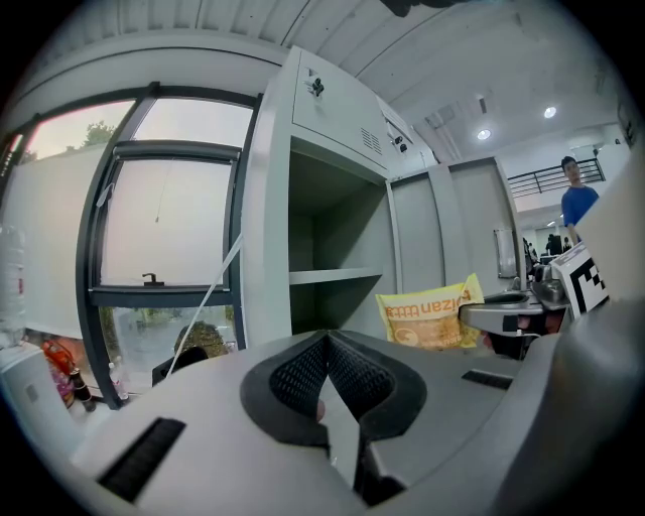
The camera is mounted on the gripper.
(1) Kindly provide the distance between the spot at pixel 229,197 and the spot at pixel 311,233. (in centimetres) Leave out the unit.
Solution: 54
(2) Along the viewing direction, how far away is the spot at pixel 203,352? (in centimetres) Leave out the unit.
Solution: 54
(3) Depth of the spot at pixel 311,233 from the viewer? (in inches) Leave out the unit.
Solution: 26
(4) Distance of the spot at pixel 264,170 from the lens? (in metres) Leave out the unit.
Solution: 0.19
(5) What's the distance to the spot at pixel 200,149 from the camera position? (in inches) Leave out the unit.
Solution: 25
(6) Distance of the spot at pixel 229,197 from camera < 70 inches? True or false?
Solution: True
